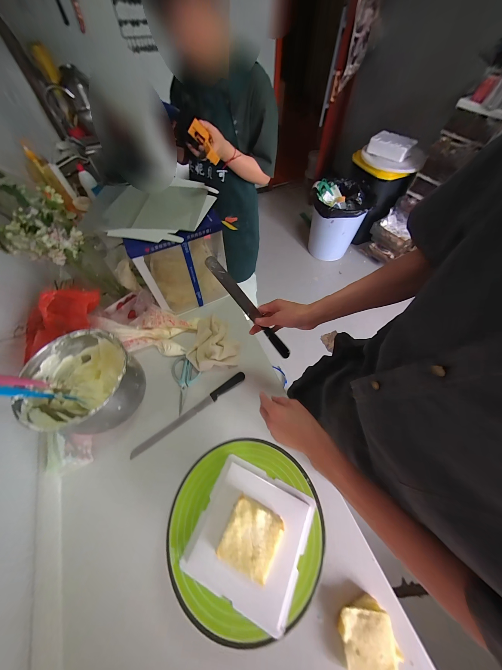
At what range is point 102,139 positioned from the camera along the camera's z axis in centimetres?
145.9

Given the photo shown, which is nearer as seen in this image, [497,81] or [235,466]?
[235,466]

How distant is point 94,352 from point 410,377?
719mm

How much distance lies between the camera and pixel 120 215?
2.018ft

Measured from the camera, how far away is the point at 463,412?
0.191m

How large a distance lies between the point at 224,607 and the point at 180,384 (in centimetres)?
46.8

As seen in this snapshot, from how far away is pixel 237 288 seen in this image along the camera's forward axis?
47.4 cm

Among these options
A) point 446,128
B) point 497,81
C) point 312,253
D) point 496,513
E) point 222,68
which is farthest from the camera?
point 312,253

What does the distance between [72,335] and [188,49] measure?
0.896m

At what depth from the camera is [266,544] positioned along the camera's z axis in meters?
0.369

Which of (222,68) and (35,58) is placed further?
(35,58)

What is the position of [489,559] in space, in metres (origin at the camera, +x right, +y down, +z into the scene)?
(0.196, 0.184, 0.177)

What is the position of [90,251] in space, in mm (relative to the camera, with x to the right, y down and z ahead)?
(-525, -271, 704)

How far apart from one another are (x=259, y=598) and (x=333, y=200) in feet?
7.453

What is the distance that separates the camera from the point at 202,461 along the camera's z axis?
467 millimetres

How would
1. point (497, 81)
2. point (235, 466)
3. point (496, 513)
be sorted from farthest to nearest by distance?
point (497, 81)
point (235, 466)
point (496, 513)

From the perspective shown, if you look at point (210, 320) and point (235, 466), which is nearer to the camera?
point (235, 466)

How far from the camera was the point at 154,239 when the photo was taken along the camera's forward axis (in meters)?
0.563

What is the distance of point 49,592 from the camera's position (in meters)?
0.459

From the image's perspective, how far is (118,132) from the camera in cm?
141.8

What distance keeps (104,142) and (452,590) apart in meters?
2.346

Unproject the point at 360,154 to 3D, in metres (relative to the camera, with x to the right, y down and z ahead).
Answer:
(0.878, -1.437, 1.727)

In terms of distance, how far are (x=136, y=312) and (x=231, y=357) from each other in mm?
386
